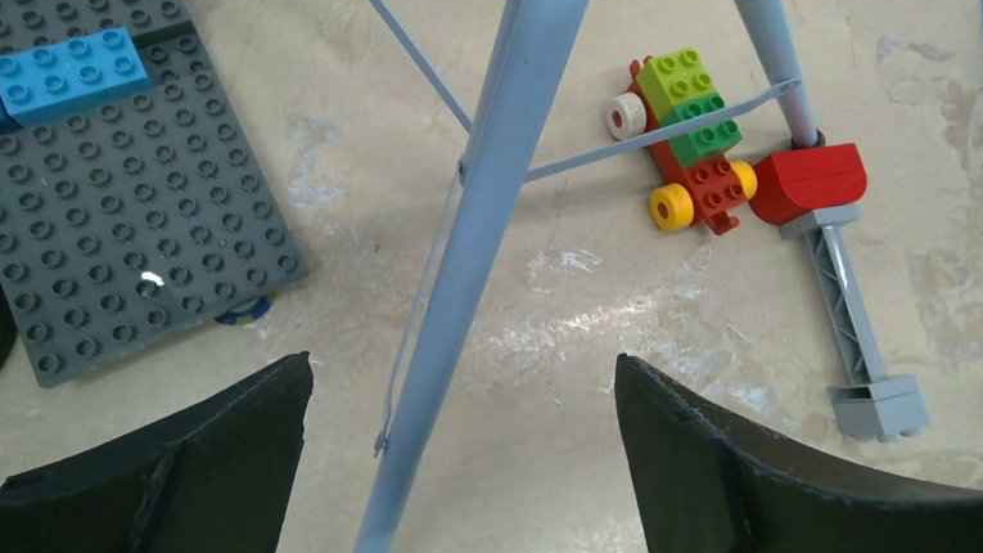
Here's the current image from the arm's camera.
Q: If a waterline drawn on the image rose steadily from its bottom edge, which of the blue brick at [61, 77] or the grey baseplate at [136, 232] would it reach first?
A: the grey baseplate
Q: Seen from the wrist camera, if the grey baseplate were carried over to a box held by the gripper, which way would the grey baseplate move, right or left?
A: right
